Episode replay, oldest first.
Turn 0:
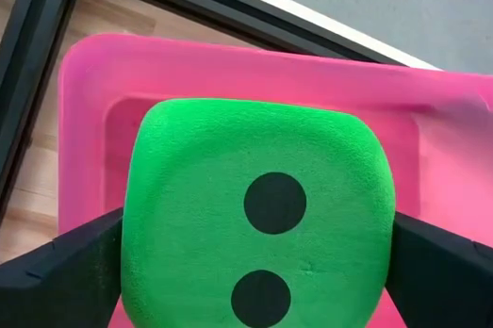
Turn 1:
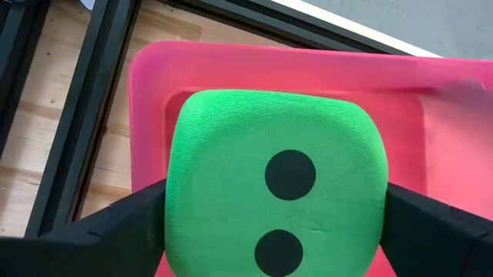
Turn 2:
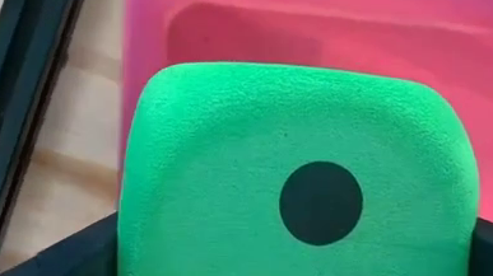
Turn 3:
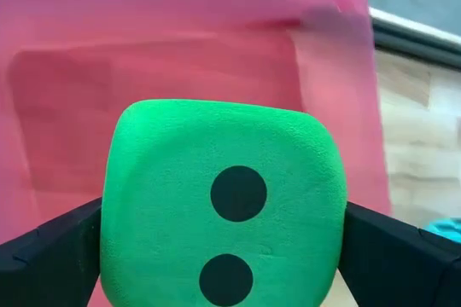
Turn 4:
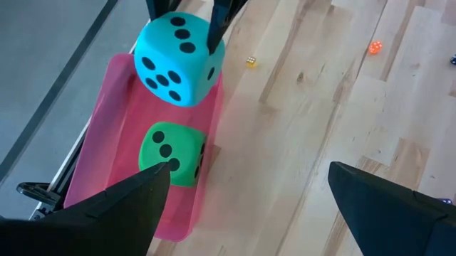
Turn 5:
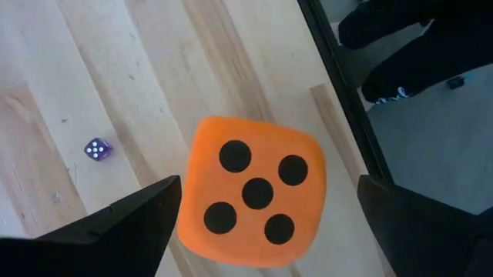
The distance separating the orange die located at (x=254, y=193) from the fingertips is 2.4 centimetres.
